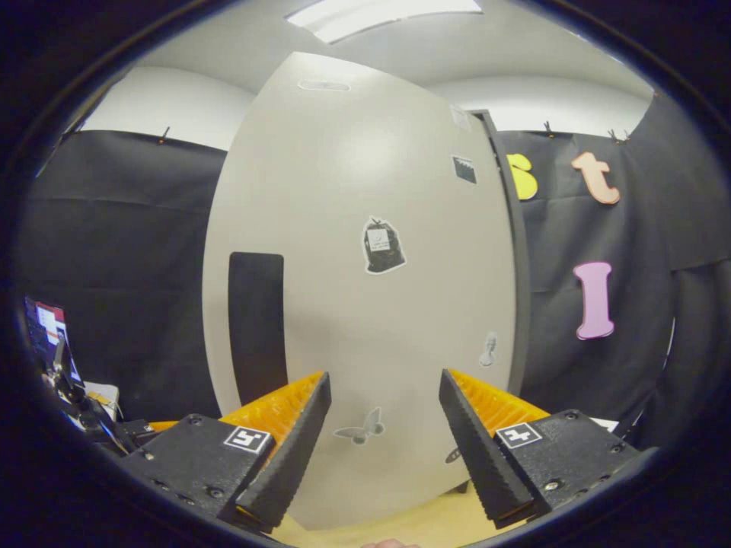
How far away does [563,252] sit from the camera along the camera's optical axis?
63.6 cm

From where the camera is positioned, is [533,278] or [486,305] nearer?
[486,305]

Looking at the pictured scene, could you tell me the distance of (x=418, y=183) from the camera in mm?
226

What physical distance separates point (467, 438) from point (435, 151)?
306 mm

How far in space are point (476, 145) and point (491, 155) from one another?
0.152 feet

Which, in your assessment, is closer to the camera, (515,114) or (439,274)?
(439,274)

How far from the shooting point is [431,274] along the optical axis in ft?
0.72

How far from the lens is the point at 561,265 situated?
635 mm

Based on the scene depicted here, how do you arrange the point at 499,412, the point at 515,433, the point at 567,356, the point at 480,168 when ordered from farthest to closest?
the point at 567,356 > the point at 480,168 > the point at 499,412 > the point at 515,433

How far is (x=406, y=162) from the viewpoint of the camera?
0.22 m

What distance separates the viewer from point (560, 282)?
0.63m

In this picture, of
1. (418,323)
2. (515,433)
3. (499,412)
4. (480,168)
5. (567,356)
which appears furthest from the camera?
(567,356)

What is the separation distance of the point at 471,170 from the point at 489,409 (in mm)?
322

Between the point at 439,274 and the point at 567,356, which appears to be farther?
the point at 567,356

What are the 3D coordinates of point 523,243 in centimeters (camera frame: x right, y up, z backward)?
(24.1, 5.4, -31.4)

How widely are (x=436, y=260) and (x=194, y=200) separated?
970 mm

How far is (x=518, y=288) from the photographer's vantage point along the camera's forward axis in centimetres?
31.1

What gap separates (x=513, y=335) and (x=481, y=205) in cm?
21.8

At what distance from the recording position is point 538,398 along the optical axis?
1.918 feet

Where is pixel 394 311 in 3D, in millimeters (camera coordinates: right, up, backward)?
(23, -35, -194)

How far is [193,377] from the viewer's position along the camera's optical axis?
557 mm

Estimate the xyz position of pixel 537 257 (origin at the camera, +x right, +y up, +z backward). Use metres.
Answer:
(0.593, 0.069, -0.691)

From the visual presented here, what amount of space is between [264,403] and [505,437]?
110mm
